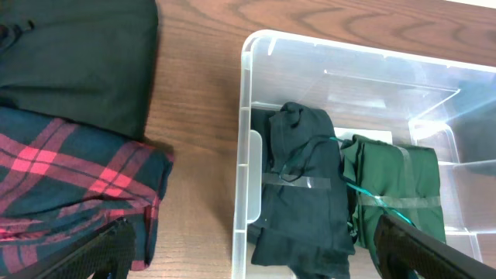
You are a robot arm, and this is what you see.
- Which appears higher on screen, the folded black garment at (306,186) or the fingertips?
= the folded black garment at (306,186)
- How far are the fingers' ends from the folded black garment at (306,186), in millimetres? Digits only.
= 217
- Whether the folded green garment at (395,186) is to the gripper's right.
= yes
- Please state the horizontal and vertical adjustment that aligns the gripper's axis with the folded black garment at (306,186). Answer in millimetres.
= right 68; down 110
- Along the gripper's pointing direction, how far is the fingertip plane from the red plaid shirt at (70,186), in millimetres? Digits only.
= 133
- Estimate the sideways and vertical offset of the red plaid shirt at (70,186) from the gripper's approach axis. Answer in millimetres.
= left 179; down 80
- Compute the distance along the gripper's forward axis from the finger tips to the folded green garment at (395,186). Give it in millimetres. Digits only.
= 179
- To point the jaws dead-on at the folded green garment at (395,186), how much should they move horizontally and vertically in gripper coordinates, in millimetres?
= right 179; down 114
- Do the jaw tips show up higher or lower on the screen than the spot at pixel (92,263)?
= higher
